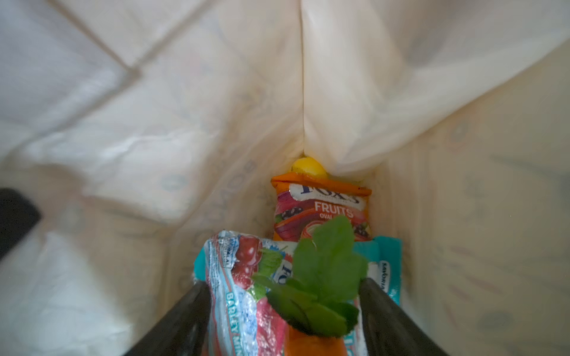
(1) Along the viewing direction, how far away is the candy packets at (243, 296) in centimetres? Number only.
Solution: 13.4
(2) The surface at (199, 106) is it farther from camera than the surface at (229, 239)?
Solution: no
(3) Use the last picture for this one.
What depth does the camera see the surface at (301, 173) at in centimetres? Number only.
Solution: 22.8
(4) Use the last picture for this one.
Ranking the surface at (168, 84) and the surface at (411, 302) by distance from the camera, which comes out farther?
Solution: surface at (411, 302)
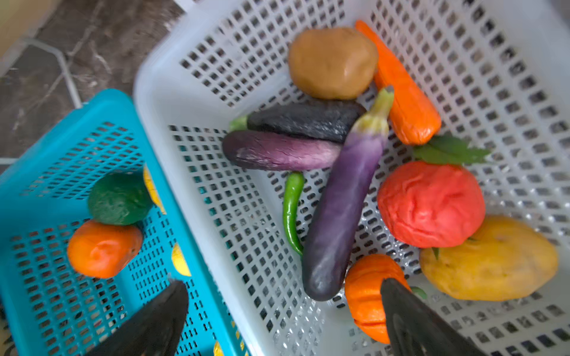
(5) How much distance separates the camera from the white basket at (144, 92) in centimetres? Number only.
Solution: 17.8
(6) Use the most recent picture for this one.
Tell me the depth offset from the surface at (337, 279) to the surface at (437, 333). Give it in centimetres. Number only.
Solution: -13.8
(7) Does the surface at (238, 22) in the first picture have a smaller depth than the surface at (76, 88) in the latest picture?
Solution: yes
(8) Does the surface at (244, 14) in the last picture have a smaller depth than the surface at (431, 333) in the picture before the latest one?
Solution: no
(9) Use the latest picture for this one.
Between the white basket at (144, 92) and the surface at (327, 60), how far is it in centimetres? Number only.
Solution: 16.7
